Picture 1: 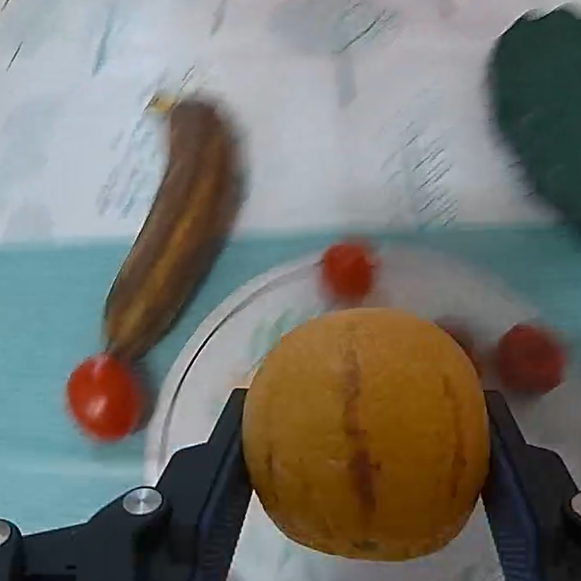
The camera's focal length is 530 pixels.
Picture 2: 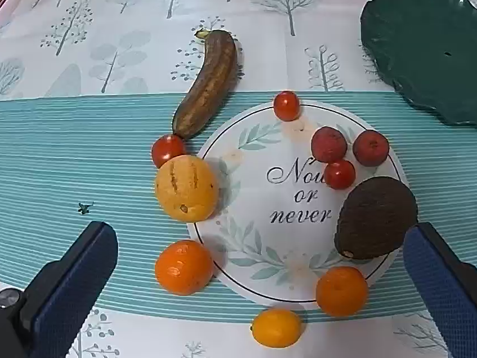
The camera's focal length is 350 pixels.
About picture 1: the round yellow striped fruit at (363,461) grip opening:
0.044 m
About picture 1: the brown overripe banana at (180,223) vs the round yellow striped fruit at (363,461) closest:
the round yellow striped fruit
